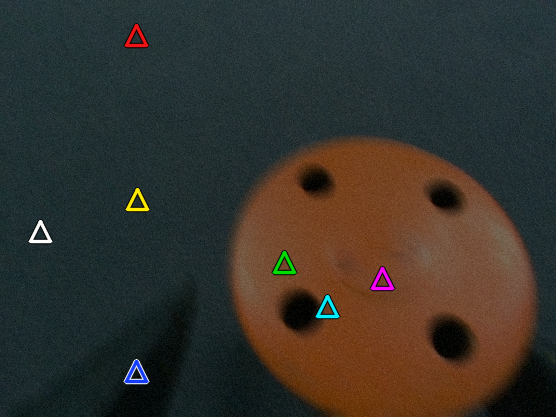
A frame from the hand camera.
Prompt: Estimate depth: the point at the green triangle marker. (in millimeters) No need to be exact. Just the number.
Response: 67

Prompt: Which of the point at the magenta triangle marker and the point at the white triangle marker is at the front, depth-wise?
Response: point at the magenta triangle marker

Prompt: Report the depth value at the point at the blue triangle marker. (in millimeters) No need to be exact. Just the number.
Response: 67

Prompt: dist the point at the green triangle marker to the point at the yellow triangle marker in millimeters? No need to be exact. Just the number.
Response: 117

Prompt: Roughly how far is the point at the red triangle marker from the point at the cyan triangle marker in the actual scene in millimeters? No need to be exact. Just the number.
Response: 243

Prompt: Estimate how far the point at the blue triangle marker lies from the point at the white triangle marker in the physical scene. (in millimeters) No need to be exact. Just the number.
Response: 122

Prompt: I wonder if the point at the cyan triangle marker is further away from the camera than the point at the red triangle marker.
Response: No

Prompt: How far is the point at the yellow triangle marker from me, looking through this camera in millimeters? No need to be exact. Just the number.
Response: 161

